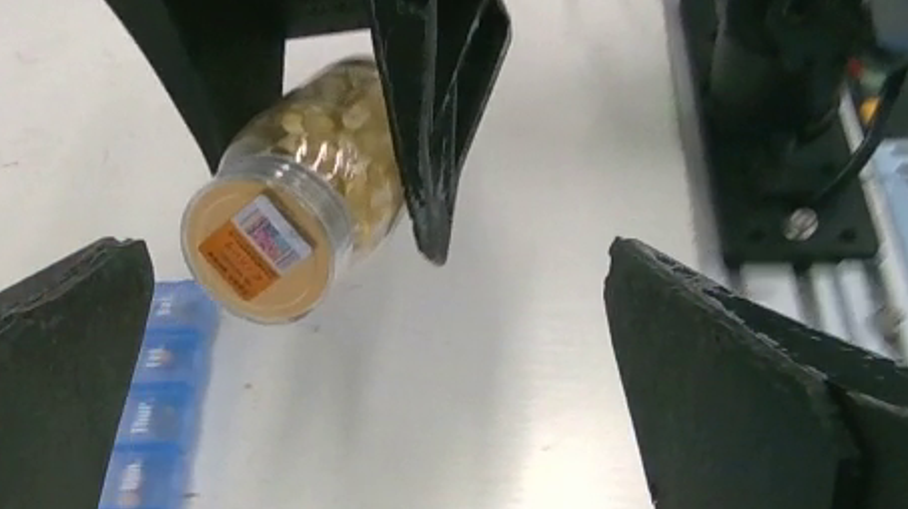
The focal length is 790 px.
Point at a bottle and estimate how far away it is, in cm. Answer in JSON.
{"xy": [301, 201], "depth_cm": 18.0}
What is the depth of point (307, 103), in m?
0.22
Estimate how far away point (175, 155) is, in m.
0.49
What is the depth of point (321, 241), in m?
0.18
